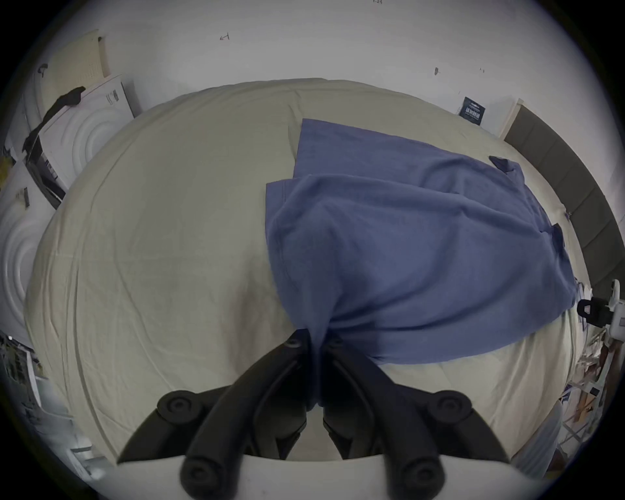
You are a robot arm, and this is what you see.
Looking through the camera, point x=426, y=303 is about 14 centimeters away.
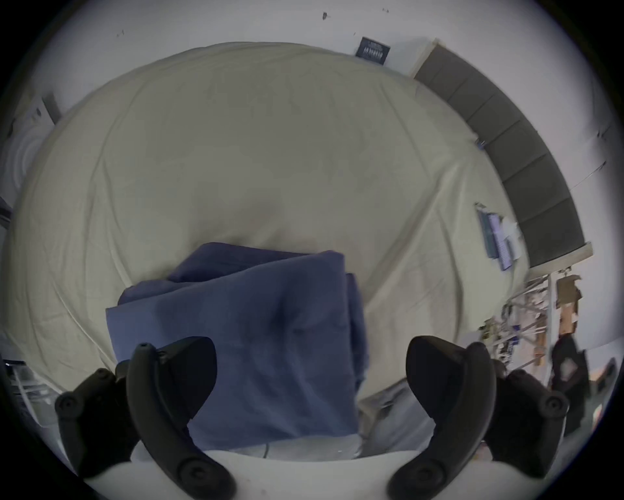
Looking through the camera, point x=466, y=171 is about 36 centimeters away.
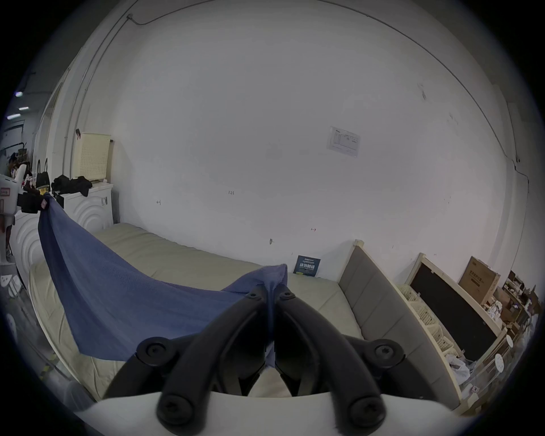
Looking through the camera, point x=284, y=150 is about 99 centimeters away.
